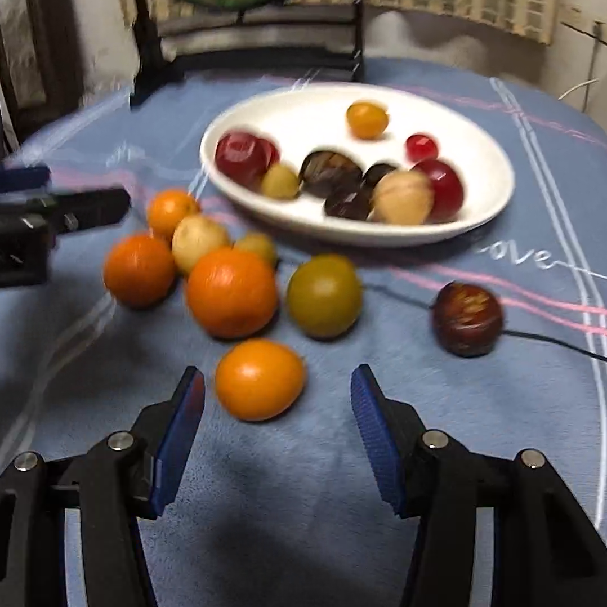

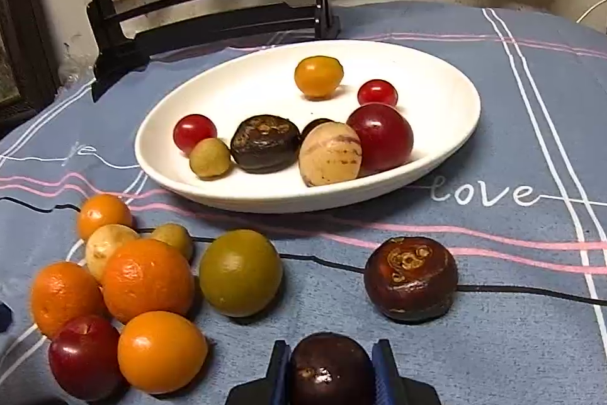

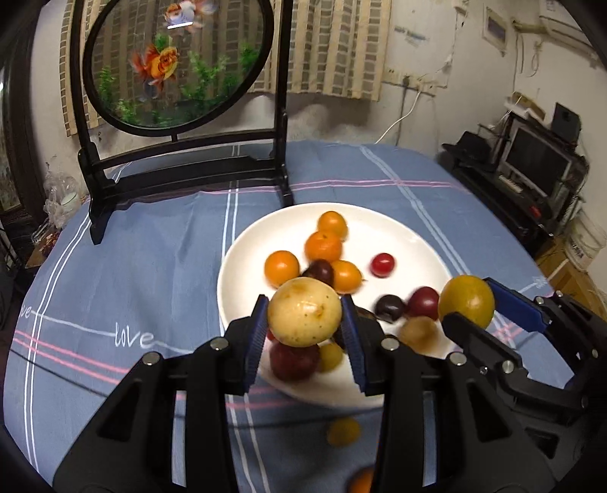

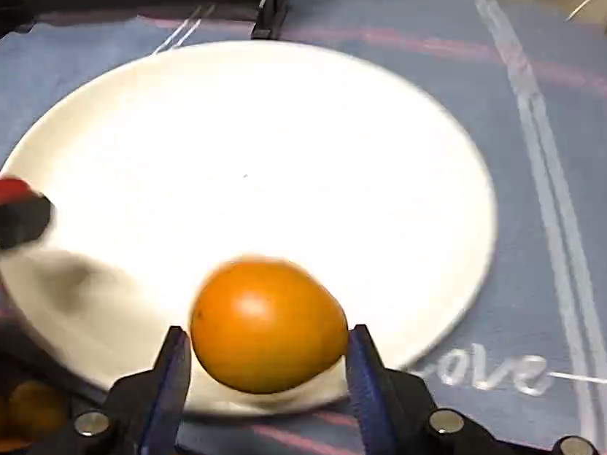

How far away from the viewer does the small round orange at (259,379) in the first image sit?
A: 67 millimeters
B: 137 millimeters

B: 137 millimeters

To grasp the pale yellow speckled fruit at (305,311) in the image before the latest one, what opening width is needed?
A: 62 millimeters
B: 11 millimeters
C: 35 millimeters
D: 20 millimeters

C: 35 millimeters

